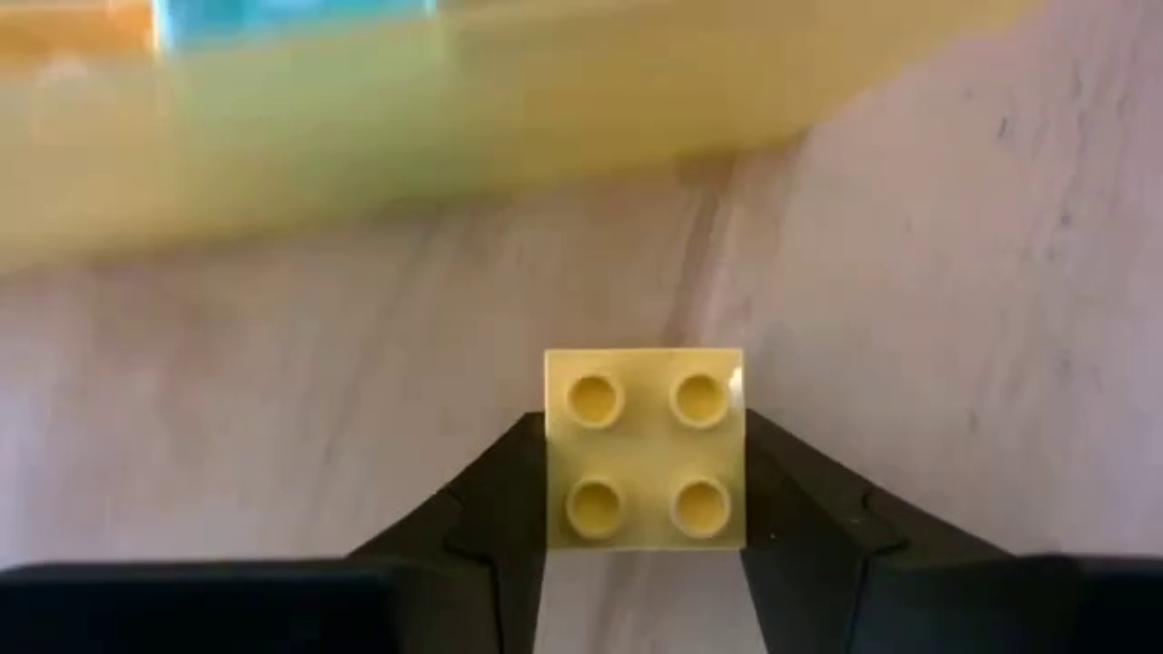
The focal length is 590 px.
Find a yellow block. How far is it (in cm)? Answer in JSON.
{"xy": [647, 445], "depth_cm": 9.1}
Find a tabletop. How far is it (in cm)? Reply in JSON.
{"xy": [945, 273], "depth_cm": 11.3}
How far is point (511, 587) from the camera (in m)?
0.069
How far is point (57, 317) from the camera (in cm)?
11.1
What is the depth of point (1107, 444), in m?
0.112
